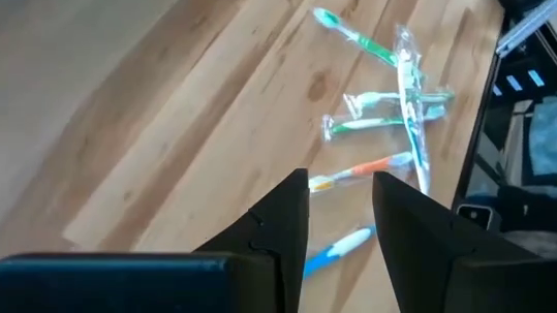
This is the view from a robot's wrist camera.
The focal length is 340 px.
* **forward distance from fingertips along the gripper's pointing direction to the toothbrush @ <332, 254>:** 0.17 m
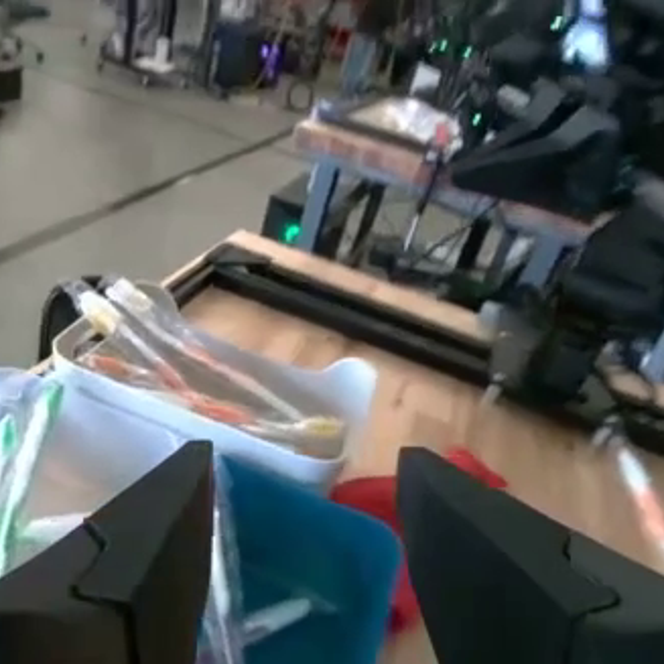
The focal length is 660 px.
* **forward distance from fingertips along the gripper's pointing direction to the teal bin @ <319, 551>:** 0.22 m
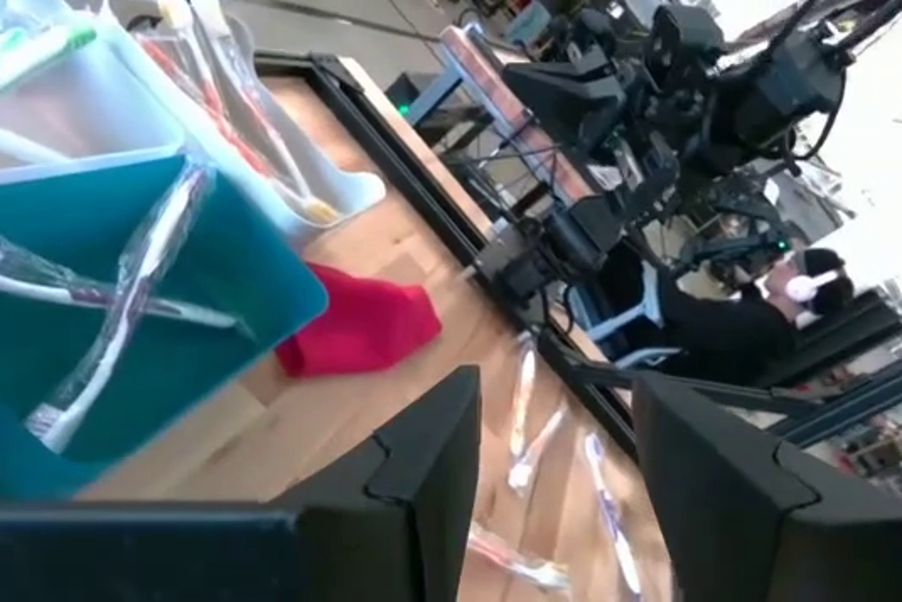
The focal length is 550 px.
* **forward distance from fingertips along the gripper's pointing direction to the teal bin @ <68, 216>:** 0.17 m
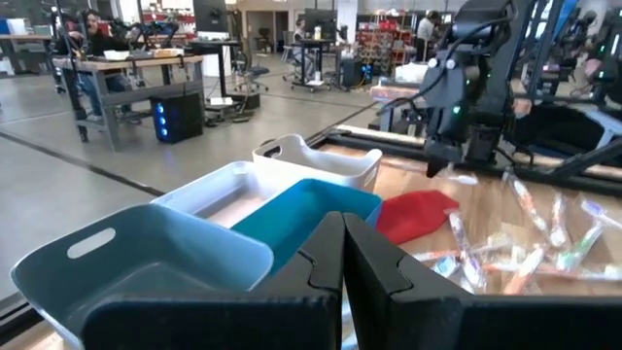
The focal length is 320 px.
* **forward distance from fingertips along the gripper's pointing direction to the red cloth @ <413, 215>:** 0.35 m
